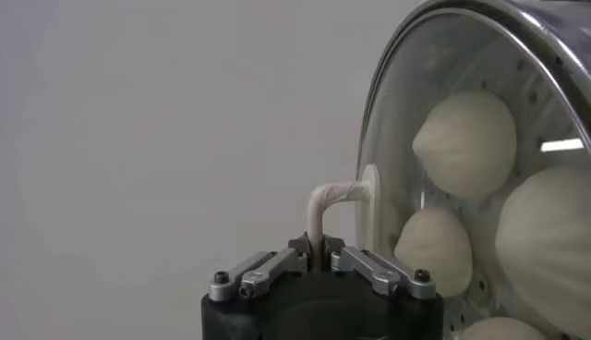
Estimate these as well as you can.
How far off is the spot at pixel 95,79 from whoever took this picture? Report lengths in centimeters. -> 51.7
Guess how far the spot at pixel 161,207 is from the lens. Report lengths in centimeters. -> 50.6
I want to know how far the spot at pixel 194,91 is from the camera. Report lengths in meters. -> 0.545
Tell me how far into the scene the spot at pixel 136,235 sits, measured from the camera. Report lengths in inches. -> 19.5
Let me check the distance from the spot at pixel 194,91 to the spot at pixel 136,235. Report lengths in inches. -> 10.4
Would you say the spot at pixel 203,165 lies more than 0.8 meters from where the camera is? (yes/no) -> No.
